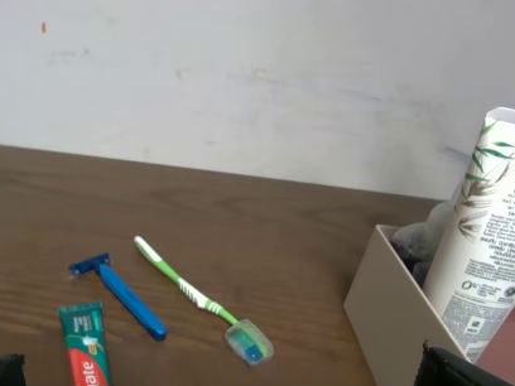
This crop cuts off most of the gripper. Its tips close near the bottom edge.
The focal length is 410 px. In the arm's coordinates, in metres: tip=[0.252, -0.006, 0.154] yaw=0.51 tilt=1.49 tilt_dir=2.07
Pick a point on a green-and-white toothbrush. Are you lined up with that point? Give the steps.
Green-and-white toothbrush: at (245, 338)
Where the gripper would land if it went straight down: below the image
Gap right in the image ~ 0.051 m
Gap up in the image ~ 0.167 m
Image right, in the arm's axes = (cos(yaw), sin(yaw)) = (cos(0.51), sin(0.51)) = (0.873, 0.488)
Image up, in the arm's axes = (-sin(yaw), cos(yaw)) = (-0.488, 0.873)
Move = gap right * image right + gap up * image up = 0.051 * (0.873, 0.488) + 0.167 * (-0.488, 0.873) = (-0.037, 0.171) m
Goal = tip + move = (0.252, -0.006) + (-0.037, 0.171) = (0.215, 0.165) m
Length of the move = sqrt((-0.037)**2 + 0.171**2) = 0.175 m
Lined up (within 0.02 m)? 0.175 >= 0.02, so no
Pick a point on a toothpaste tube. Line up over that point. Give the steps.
Toothpaste tube: at (80, 317)
Where the gripper would land if it went straight down: below the image
Gap right in the image ~ -0.079 m
Gap up in the image ~ 0.175 m
Image right, in the arm's axes = (cos(yaw), sin(yaw)) = (cos(0.51), sin(0.51)) = (0.873, 0.488)
Image up, in the arm's axes = (-sin(yaw), cos(yaw)) = (-0.488, 0.873)
Move = gap right * image right + gap up * image up = -0.079 * (0.873, 0.488) + 0.175 * (-0.488, 0.873) = (-0.154, 0.114) m
Goal = tip + move = (0.252, -0.006) + (-0.154, 0.114) = (0.098, 0.108) m
Length of the move = sqrt((-0.154)**2 + 0.114**2) = 0.192 m
Lined up before the move (within 0.02 m)? 0.192 >= 0.02, so no
